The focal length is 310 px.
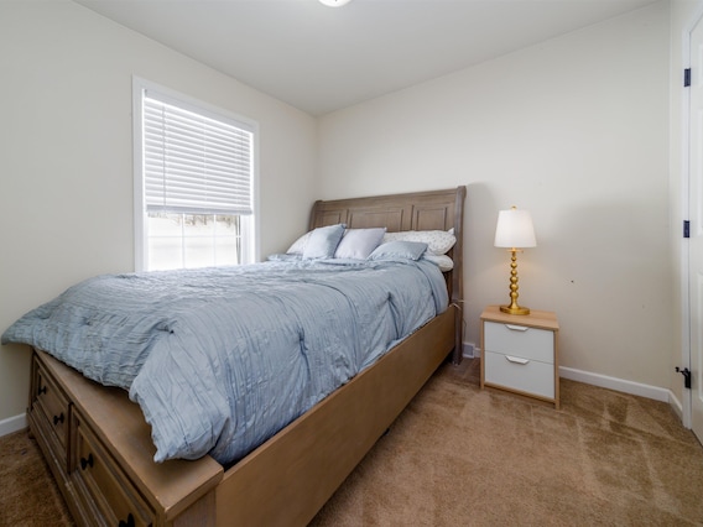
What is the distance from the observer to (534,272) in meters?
2.52

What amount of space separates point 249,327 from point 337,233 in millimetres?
2054

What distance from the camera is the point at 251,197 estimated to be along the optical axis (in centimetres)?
301

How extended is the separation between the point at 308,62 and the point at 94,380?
2681 millimetres

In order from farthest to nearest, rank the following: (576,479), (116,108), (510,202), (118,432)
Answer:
(510,202)
(116,108)
(576,479)
(118,432)

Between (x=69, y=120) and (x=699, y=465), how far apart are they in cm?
378

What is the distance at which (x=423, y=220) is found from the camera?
292 cm

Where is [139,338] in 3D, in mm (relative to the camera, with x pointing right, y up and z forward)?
(-639, -225, 903)

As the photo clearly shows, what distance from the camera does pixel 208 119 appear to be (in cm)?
263

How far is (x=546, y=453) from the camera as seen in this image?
1.56 metres

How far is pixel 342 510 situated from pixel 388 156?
2.93 m

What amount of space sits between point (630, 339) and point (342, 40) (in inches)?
116

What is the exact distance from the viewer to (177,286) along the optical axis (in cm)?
140

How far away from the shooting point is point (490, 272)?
2.70 metres

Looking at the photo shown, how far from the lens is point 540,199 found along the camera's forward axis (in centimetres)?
249

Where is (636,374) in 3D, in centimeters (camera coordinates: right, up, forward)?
(190, -74, 220)

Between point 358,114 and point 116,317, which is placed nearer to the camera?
point 116,317

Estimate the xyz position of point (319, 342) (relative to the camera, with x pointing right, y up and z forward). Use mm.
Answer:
(-116, -279, 1104)

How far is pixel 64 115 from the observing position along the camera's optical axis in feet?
5.99

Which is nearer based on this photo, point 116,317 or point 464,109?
point 116,317

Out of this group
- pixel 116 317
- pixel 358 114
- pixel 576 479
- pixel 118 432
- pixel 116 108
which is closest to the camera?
pixel 118 432

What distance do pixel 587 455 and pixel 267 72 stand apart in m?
3.43
